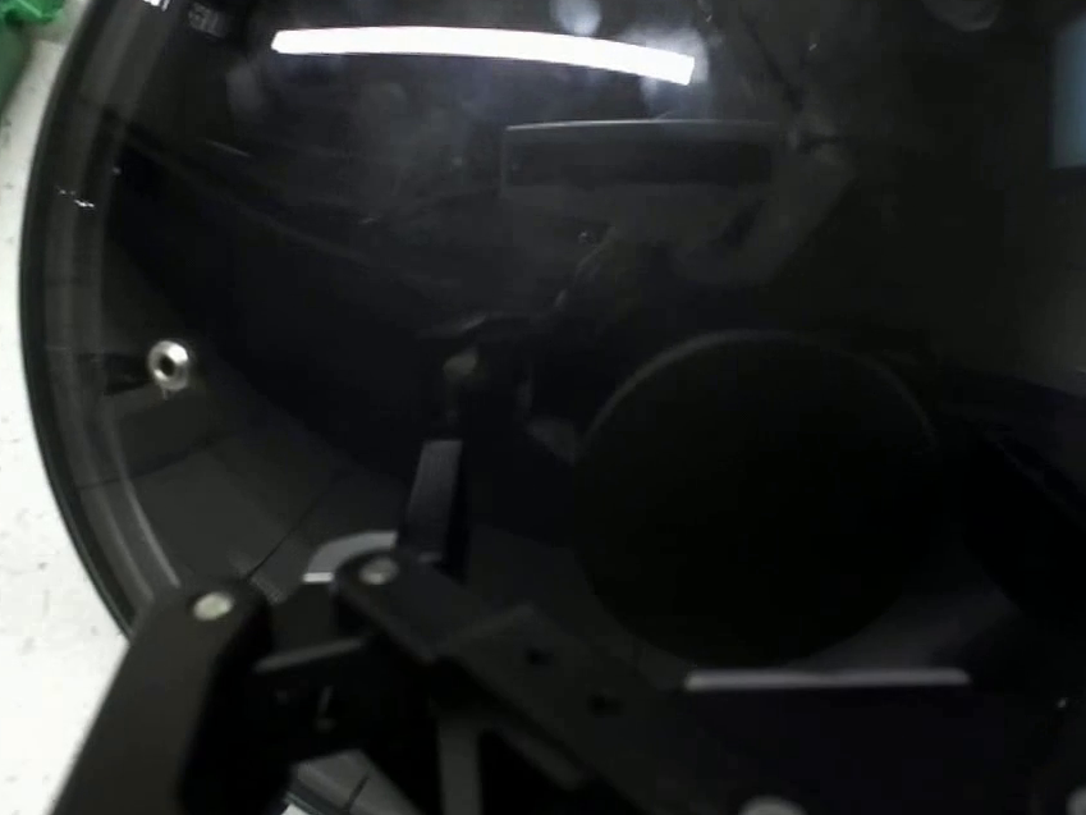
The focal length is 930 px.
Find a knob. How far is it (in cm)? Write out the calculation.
Position in the image: (756, 494)
Opposite edges: (584, 448), (908, 549)
Apparent size = √((908 − 584)² + (549 − 448)²) = 339 px
True size ≈ 5.5 cm
Distance = focal length × true size / apparent size = 930 × 5.5 / 339 = 15.1 cm
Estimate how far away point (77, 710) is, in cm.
29.7
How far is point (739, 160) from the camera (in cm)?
23.2
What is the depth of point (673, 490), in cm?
14.7
